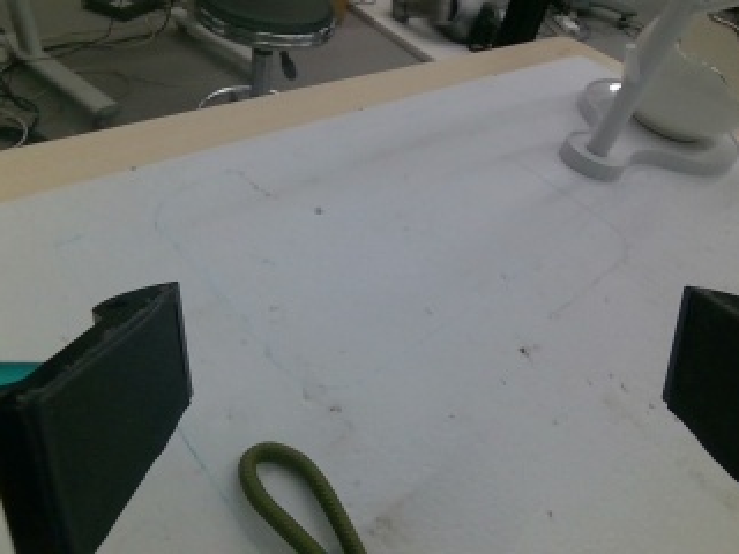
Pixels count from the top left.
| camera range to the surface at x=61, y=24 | 1794 mm |
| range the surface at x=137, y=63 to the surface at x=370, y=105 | 1590 mm |
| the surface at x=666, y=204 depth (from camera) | 430 mm |
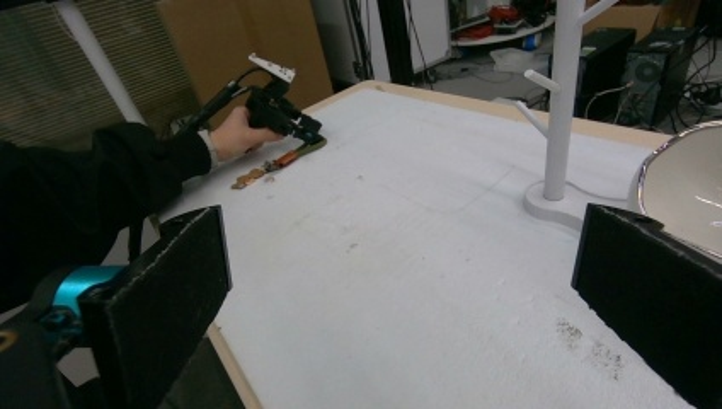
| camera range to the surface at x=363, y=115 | 729 mm |
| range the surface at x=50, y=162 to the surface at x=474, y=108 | 618 mm |
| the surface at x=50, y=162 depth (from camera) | 447 mm |
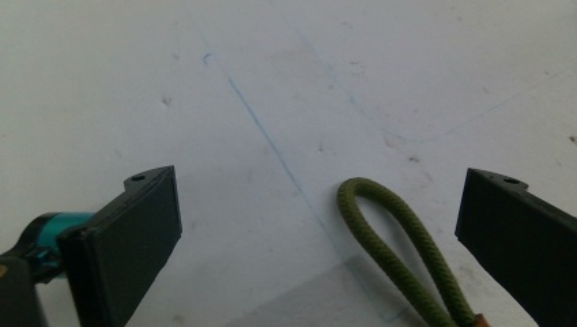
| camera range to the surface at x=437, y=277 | 117 mm |
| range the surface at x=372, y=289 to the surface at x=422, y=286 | 19 mm |
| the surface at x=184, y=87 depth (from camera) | 143 mm |
